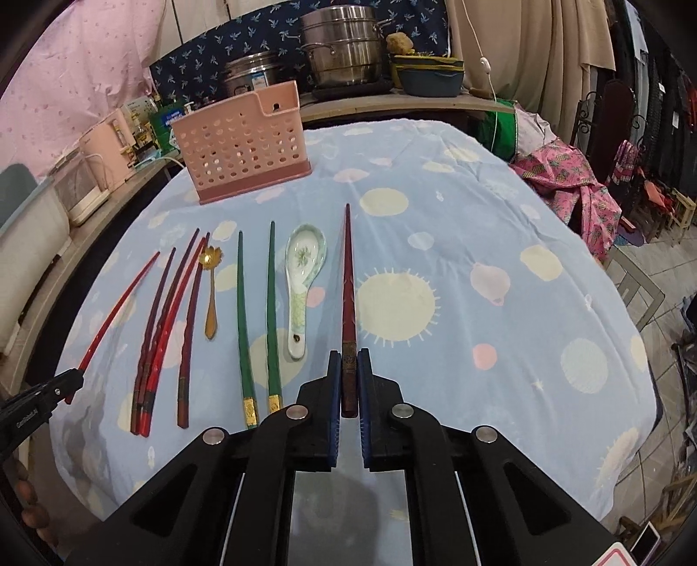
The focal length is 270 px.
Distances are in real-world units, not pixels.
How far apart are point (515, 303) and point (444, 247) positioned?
0.265 ft

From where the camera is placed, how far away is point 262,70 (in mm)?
707

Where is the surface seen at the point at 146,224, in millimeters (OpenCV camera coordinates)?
(-361, -121, 367)

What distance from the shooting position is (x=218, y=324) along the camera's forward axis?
0.21 m

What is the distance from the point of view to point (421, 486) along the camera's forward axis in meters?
0.04

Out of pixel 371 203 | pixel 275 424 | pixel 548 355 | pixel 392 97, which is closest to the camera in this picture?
pixel 275 424

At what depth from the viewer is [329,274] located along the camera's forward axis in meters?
0.23

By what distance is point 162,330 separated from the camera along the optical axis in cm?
21.1

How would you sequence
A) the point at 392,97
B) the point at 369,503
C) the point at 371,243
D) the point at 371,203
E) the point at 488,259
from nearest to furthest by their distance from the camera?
the point at 369,503 → the point at 488,259 → the point at 371,243 → the point at 371,203 → the point at 392,97

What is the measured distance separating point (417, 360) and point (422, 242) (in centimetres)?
11.5

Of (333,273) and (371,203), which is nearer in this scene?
(333,273)

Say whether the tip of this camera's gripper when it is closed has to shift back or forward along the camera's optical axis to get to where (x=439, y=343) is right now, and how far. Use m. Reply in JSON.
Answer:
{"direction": "forward", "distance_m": 0.044}

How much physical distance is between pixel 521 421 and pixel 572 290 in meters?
0.13

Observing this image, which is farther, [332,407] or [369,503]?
[369,503]

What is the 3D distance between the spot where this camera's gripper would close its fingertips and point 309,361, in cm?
5.7

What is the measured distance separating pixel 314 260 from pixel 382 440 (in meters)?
0.19

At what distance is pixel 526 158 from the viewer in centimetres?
69.0

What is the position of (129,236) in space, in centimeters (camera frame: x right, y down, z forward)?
(-40.1, -10.3, 36.1)

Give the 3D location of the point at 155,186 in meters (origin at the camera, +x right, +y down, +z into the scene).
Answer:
(-0.585, -0.317, 0.608)

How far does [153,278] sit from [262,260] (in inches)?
6.19

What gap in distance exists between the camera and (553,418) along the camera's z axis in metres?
0.12

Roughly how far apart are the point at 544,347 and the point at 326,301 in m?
0.17

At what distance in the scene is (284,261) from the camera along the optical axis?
244 millimetres

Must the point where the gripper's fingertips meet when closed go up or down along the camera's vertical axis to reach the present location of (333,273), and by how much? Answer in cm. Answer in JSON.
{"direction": "up", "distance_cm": 5.3}

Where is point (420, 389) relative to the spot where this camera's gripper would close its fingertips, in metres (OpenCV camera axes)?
(0.042, 0.023, 0.026)

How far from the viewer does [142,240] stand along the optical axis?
1.095 feet

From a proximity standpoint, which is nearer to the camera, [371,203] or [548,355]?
[548,355]
